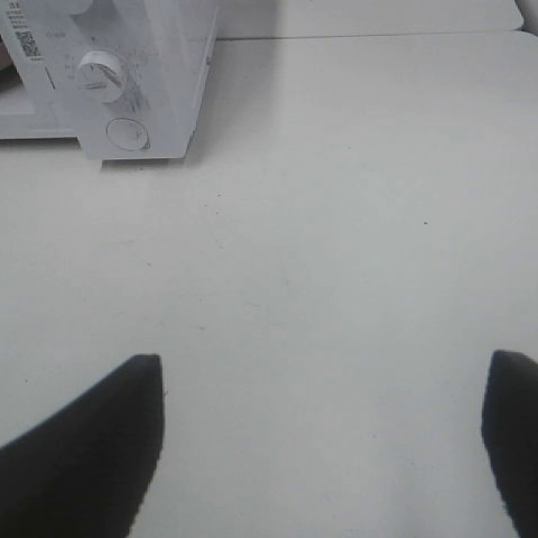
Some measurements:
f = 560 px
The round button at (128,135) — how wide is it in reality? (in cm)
3.5 cm
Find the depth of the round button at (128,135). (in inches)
19.8 in
